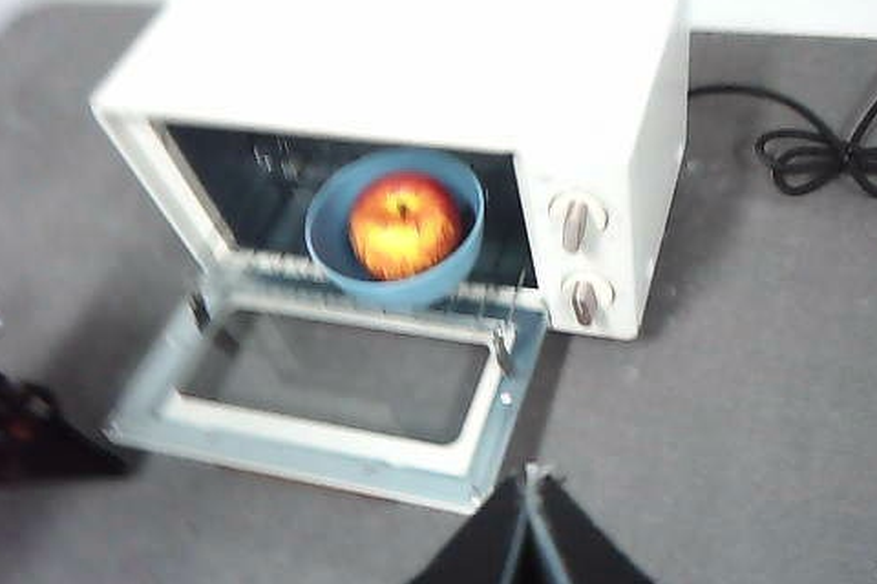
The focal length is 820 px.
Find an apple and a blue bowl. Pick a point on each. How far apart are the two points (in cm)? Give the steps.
Apple: at (404, 229), depth ≈ 52.9 cm
Blue bowl: at (327, 216), depth ≈ 55.2 cm
Difference across the image ≈ 5.6 cm
Depth difference = 55.2 - 52.9 = 2.3 cm
Straight-line distance = √(difference across the image² + depth difference²) = √(5.6² + 2.3²) = 6.1 cm
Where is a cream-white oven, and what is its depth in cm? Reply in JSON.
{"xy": [316, 48], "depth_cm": 54.0}
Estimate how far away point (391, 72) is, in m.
0.52
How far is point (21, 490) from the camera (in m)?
0.61
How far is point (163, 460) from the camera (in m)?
0.62
